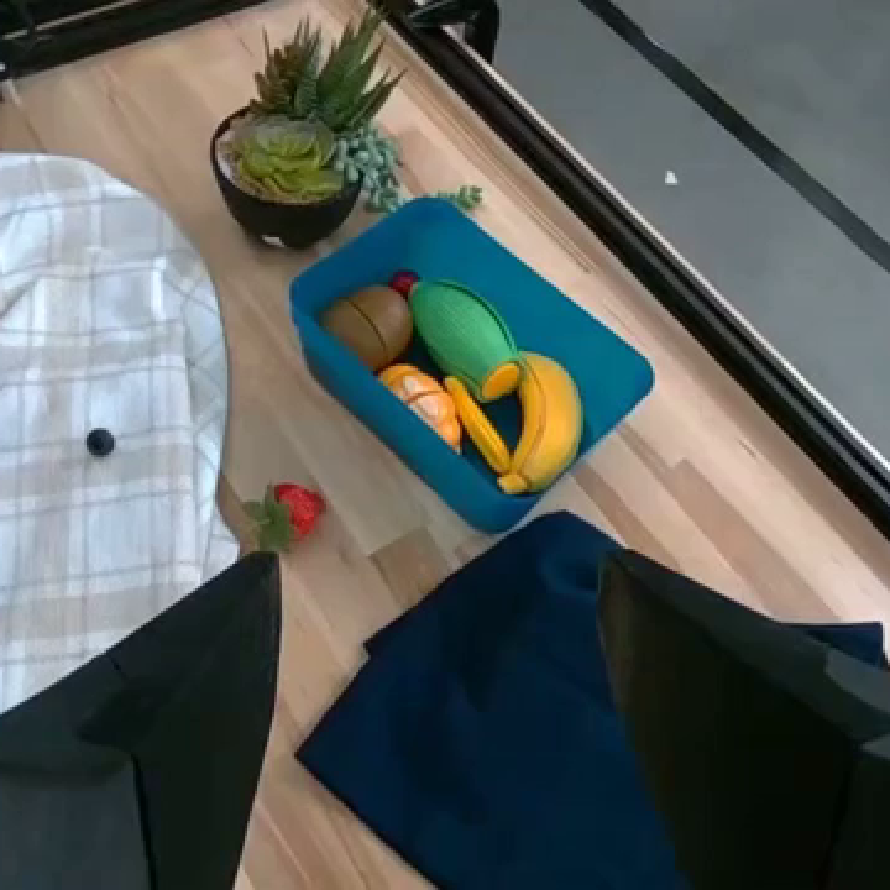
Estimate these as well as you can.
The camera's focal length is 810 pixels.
Operator: Does the end effector need a leftward or rightward shift to align with the red berry near (x=288, y=515)? Use a full sentence.
Robot: Relative to the end effector, the red berry near (x=288, y=515) falls on the left.
Operator: If the gripper moves 50cm in the direction it points, is it still short of the teal tupperware near (x=574, y=344), or not? True or false?
Robot: false
Operator: Along the approach direction, how far must the gripper still advance to reach the red berry near (x=288, y=515)? Report lengths in cm. Use a full sentence.
Robot: Looking down the gripper's axis, the fingertips are behind the red berry near (x=288, y=515) by 29.3cm.
Operator: The teal tupperware near (x=574, y=344) sideways from the fingers: how far? Report lengths in cm. Use a full sentence.
Robot: To be in line with the teal tupperware near (x=574, y=344), the fingertips should slide 10.8cm right.
